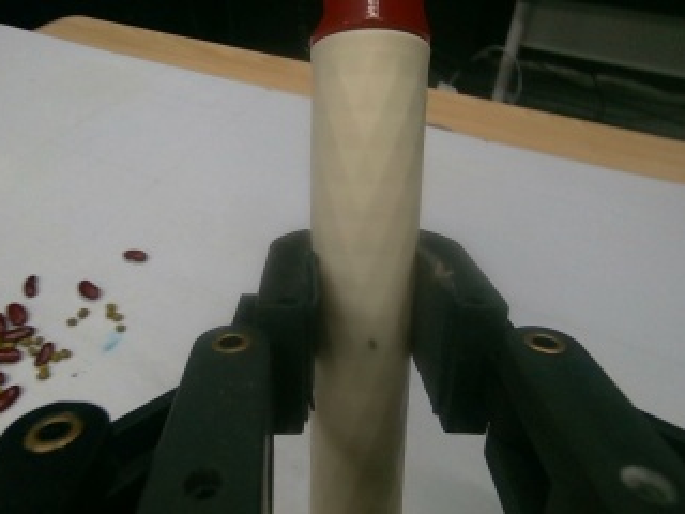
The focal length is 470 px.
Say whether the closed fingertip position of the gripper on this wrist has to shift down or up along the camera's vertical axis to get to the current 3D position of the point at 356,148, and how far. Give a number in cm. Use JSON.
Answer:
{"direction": "up", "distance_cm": 2.6}

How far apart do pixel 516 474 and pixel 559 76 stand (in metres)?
1.92

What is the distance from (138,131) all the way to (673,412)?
1.311 ft

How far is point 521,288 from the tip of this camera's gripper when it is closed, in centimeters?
18.1

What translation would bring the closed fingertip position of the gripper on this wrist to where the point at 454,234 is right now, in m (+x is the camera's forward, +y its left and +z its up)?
(0.182, -0.066, 0.021)

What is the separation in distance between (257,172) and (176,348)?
5.96 inches

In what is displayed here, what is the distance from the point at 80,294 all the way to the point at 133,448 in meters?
0.23

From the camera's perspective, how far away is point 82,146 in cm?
36.5

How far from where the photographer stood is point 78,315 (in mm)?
249

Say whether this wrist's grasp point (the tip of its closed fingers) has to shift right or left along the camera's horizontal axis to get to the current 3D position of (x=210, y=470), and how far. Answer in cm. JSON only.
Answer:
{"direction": "left", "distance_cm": 1.8}

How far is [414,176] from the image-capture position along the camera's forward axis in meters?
0.09

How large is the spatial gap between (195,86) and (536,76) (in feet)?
5.29

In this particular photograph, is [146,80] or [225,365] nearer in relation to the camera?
[225,365]

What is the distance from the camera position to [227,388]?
0.06 metres

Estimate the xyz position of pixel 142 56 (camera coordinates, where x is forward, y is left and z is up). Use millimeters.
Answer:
(511, 225, 225)

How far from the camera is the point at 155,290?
264 millimetres

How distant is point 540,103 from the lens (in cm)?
164.4

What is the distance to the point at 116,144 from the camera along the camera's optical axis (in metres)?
0.37

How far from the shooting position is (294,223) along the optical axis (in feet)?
0.99

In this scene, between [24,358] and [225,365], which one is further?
[24,358]

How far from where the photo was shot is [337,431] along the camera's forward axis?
9.6cm

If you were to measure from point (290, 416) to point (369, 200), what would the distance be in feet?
0.14

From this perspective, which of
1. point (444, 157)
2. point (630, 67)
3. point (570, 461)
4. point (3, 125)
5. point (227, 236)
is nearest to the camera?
point (570, 461)

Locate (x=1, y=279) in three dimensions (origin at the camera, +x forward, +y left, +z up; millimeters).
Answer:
(269, 205, -13)

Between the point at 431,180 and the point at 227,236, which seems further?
the point at 431,180

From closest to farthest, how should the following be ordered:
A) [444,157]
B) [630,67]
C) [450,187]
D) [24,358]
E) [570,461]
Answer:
[570,461], [24,358], [450,187], [444,157], [630,67]

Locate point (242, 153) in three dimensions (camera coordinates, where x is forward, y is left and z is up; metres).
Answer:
(0.357, 0.077, 0.080)
